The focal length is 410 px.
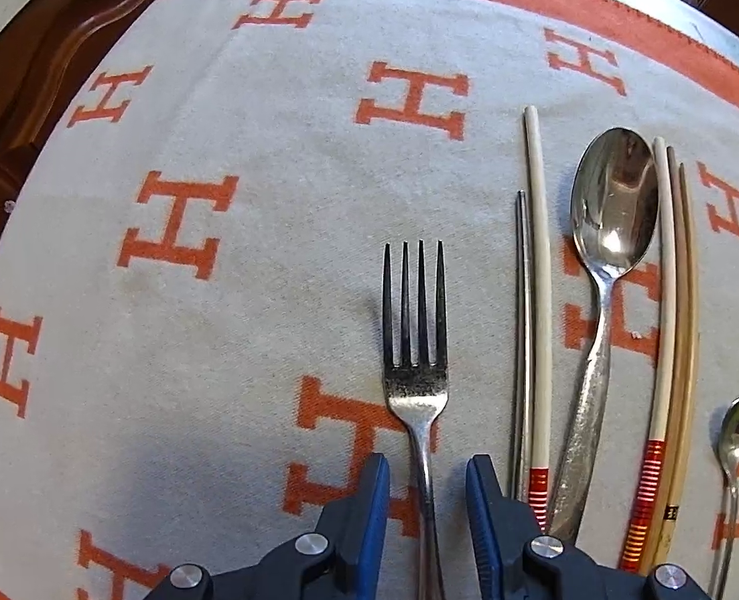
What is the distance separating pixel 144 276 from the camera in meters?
0.145

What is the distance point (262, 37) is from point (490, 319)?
0.619 ft

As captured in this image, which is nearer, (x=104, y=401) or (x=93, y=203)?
(x=104, y=401)

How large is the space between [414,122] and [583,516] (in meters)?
0.167

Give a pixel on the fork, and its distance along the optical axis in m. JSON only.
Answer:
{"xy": [423, 447], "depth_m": 0.122}

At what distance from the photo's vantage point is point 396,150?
15.8 cm

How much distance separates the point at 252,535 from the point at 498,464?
85 mm

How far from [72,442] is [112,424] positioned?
2.5 centimetres

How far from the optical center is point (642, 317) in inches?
5.32

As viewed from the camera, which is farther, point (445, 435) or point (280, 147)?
point (280, 147)

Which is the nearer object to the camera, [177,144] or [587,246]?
[587,246]

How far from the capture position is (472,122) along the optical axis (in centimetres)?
16.3

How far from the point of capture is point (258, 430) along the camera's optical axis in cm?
12.7

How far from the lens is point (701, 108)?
176 mm

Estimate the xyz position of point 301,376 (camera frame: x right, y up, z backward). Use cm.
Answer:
(-2.2, -2.4, -13.2)

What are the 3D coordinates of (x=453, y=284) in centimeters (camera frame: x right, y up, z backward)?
(2.9, 0.5, -14.0)

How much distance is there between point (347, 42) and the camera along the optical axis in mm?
182

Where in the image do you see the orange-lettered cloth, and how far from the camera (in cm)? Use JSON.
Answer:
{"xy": [221, 312], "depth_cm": 13.9}

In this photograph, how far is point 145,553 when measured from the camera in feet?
0.372
